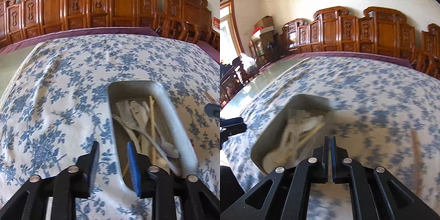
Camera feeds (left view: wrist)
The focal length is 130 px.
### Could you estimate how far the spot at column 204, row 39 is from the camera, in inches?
Approximately 45.0 in.

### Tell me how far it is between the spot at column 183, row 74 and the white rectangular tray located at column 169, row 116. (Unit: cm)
I'd say 25.2 cm.

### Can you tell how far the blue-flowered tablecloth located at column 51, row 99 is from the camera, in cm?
Estimated at 30.6 cm.

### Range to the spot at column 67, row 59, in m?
Around 0.432 m.

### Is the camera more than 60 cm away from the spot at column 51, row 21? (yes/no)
Yes.

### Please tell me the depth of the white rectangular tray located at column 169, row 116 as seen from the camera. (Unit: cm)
Estimated at 24.3 cm.

